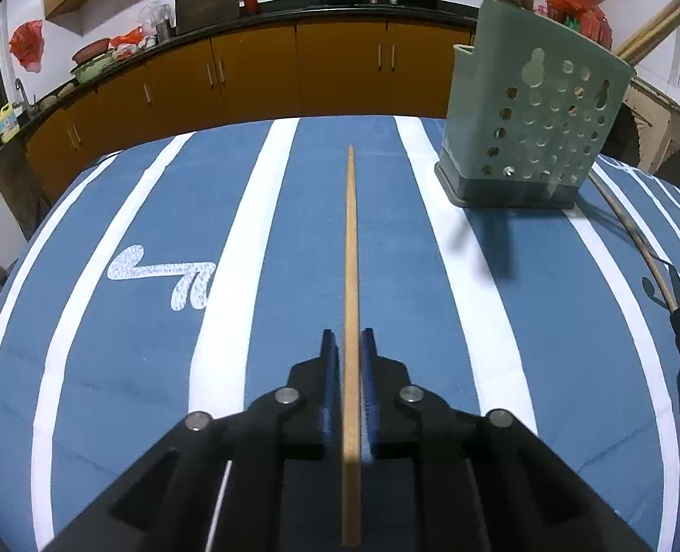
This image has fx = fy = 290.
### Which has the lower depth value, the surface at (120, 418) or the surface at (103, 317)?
the surface at (120, 418)

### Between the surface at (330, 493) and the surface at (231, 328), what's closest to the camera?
the surface at (330, 493)

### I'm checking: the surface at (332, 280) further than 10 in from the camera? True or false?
false

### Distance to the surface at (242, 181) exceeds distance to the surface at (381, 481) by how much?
4.8 in

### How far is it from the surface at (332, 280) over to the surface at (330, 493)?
4.0 in

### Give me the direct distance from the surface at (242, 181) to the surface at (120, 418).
7.4 in

